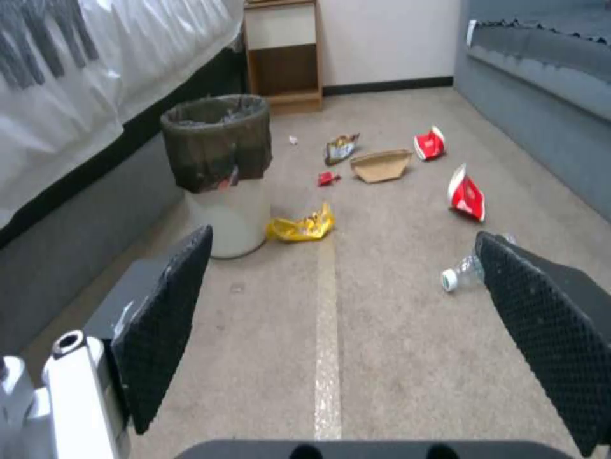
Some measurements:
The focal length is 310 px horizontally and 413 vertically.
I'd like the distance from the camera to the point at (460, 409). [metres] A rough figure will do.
0.44 metres

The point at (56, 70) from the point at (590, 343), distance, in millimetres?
731 millimetres

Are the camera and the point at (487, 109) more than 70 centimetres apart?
Yes

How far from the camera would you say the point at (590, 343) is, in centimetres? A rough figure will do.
7 centimetres

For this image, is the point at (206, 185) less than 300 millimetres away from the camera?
No

